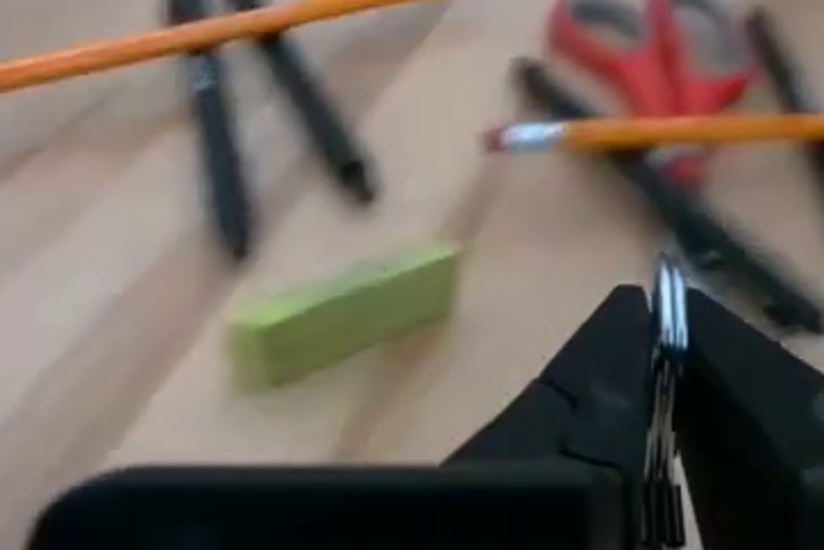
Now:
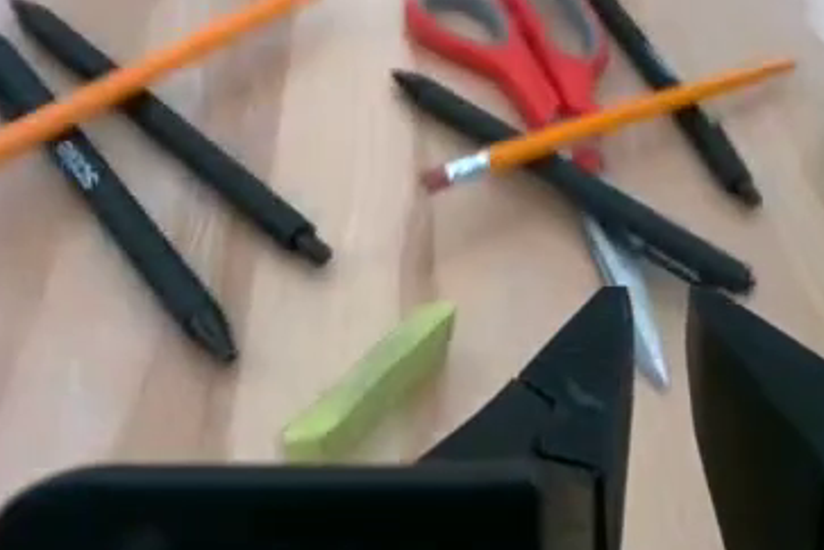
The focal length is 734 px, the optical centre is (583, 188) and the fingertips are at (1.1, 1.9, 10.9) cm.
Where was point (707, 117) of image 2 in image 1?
out of view
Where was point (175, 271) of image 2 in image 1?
[230, 170]
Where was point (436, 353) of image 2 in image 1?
[432, 299]
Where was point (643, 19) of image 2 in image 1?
[811, 60]
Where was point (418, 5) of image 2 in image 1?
[566, 9]
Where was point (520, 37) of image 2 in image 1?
[657, 48]
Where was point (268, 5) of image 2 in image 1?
out of view
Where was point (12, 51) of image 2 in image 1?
out of view
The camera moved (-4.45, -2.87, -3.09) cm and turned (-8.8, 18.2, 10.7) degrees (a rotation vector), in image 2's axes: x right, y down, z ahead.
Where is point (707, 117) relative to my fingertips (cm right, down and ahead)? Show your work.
Same point in image 1: out of view, so can't triangulate
Depth ≈ 27.4 cm
Right of the camera = (x - centre x) * depth / focal length = (707 - 583) * 27.4 / 734 = 4.6 cm
Down from the camera = (y - centre y) * depth / focal length = (117 - 188) * 27.4 / 734 = -2.7 cm
From the fingertips = (right, down, depth) - fingertips = (4.6, -2.7, 27.4) - (1.1, 1.9, 10.9) = (3.5, -4.6, 16.5) cm
Would closing now pinch that exact spot? no
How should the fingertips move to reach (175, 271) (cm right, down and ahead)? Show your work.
Same point in image 1: (230, 170)
Lens distortion: small
With the camera's turn undone = (230, 170) rotated by (8.8, -18.2, -10.7) degrees = (-136, 146)
Parallax in x = -136 - 175 = -311 px
Pixels from centre = -136 - 583 = -719 px
Depth = (focal length * move right - pixels from centre * move ahead) / parallax = (734 * (-4.45) - (-719) * (-3.09)) / (-311) = (-3266.3 - 2221.71) / (-311) = -5488.01 / (-311) = 17.6 cm
Right of the camera = (x - centre x) * depth / focal length = (175 - 583) * 17.6 / 734 = -9.8 cm
Down from the camera = (y - centre y) * depth / focal length = (271 - 188) * 17.6 / 734 = 2.0 cm
From the fingertips = (right, down, depth) - fingertips = (-9.8, 2.0, 17.6) - (1.1, 1.9, 10.9) = (-10.9, 0.1, 6.7) cm
Would closing now pinch that exact spot? no
